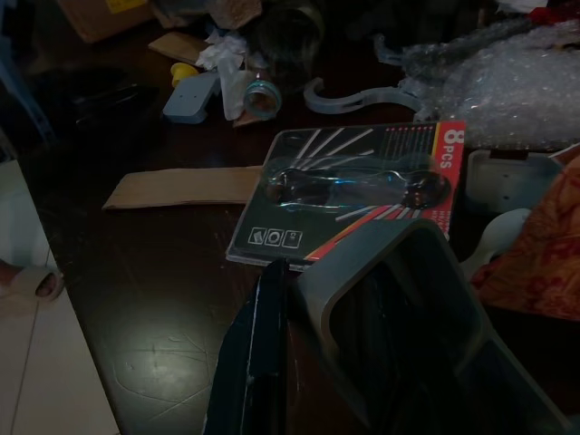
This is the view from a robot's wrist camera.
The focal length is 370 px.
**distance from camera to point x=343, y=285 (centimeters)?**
8.3cm

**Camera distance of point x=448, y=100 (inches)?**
9.8in

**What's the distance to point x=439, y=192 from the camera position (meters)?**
0.195m

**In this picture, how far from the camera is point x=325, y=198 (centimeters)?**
22.3cm

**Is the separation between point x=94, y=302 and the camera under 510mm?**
yes

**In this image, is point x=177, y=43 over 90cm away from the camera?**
no

